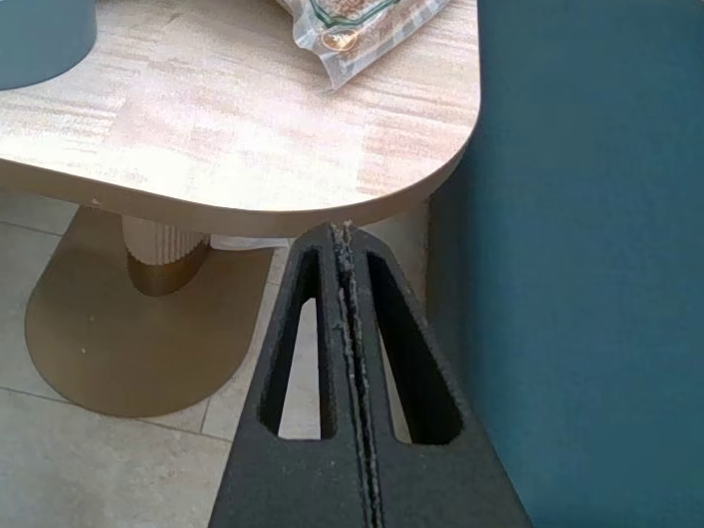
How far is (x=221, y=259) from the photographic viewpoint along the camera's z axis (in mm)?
1150

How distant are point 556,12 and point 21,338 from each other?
1.053 metres

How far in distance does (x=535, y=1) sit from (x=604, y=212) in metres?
0.508

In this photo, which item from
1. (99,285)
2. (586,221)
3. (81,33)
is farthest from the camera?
(99,285)

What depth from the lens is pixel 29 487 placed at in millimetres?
834

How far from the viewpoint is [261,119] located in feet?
1.150

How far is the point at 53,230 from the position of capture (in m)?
1.107

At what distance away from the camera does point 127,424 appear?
92.1 cm

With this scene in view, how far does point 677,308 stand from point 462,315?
0.784ft

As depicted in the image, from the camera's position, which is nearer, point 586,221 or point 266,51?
point 266,51

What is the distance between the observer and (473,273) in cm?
77.2

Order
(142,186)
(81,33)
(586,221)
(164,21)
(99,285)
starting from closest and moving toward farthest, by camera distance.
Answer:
(142,186)
(81,33)
(164,21)
(586,221)
(99,285)

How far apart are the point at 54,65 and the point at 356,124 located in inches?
6.69

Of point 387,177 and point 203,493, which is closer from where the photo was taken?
point 387,177

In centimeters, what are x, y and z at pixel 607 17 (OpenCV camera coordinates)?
(44.3, -43.0, 117.5)

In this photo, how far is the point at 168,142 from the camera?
1.062 ft

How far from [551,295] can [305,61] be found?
0.450 meters

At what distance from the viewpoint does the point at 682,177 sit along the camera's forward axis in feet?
3.011

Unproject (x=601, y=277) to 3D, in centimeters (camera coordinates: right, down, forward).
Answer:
(28.4, 1.6, 76.8)

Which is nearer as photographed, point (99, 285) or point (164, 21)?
point (164, 21)

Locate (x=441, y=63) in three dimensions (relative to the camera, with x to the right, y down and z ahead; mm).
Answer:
(57, -129, 425)

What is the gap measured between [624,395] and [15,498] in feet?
2.533

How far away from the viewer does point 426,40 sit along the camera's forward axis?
439mm
